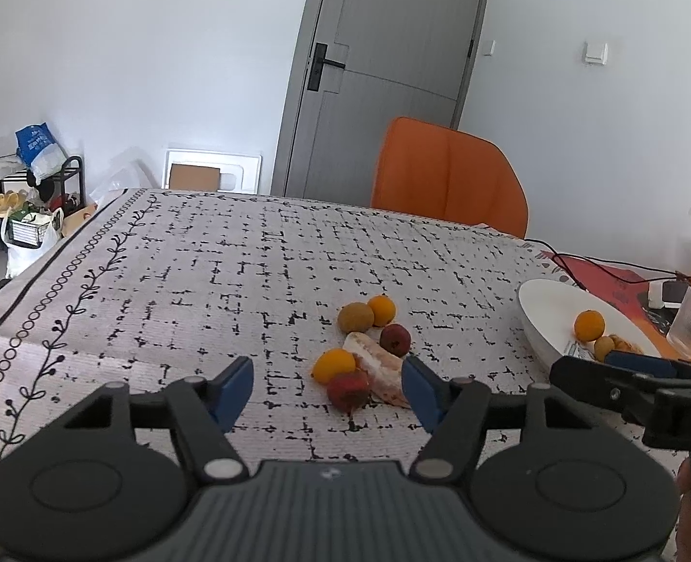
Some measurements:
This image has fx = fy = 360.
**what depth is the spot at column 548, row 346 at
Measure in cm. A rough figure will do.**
Around 26 cm.

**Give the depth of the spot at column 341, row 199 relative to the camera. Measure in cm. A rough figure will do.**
180 cm.

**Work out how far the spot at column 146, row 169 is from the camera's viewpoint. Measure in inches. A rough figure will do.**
I'd estimate 59 in.

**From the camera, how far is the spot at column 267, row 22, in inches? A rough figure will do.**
50 in or so.

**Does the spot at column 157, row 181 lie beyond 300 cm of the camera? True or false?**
False

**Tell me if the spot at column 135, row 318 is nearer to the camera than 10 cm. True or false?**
False

